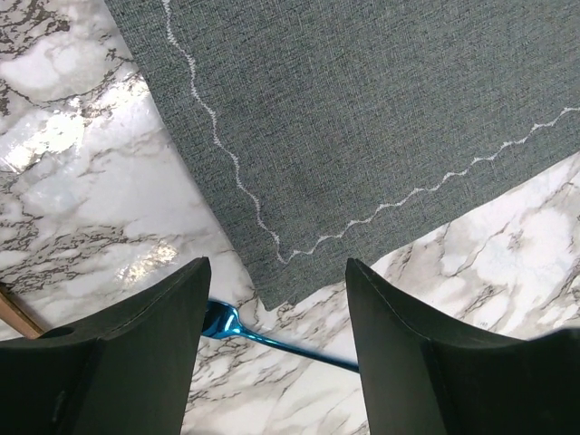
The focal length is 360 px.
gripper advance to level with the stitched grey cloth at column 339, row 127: 8 cm
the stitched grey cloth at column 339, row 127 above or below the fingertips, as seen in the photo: above
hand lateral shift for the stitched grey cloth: right by 3 cm
